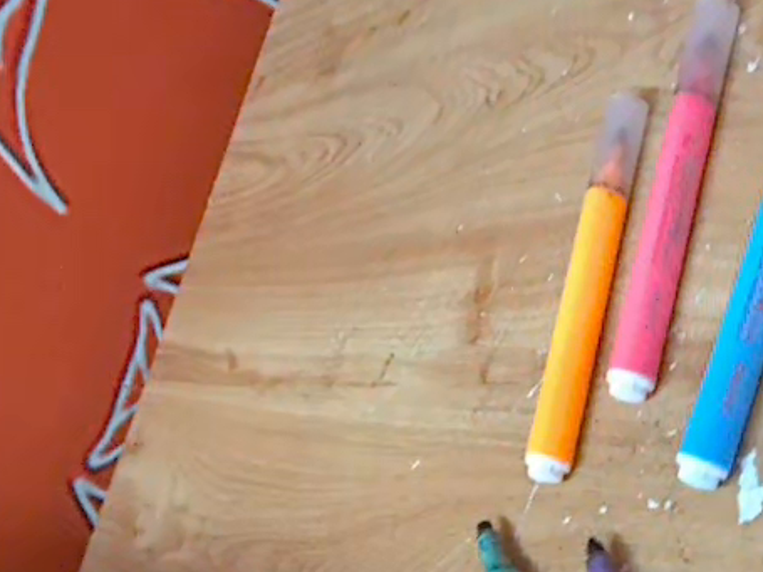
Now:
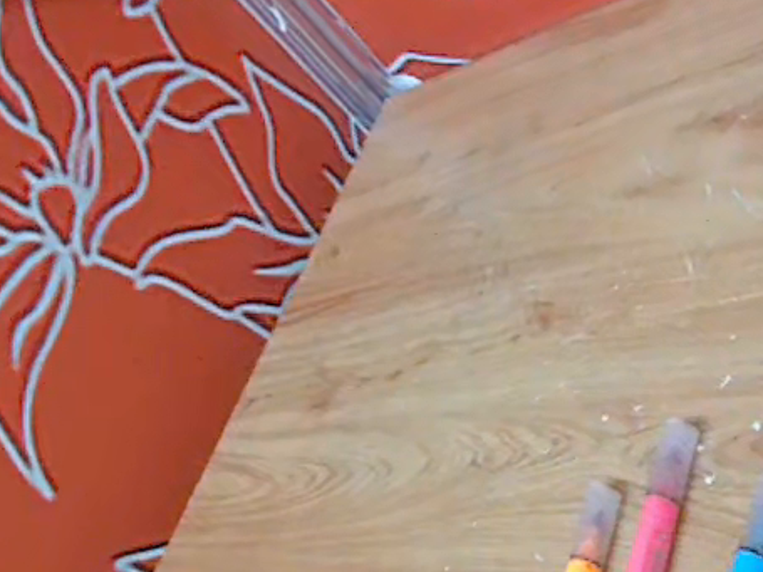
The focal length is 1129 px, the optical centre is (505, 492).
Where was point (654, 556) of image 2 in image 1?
[684, 169]
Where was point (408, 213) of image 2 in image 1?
out of view
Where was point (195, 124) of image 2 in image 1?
out of view
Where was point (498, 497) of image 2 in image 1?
[514, 135]
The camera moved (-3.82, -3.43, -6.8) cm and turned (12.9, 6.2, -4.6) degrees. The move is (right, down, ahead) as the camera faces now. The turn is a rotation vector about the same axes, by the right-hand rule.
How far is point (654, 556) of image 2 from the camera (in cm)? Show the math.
Match in image 1: (684, 169)
Lens distortion: small, but non-square pixels can throw off triangulation
Depth ≈ 45.4 cm
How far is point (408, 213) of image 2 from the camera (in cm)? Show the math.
Match in image 1: out of view, so can't triangulate
Depth ≈ 78.6 cm
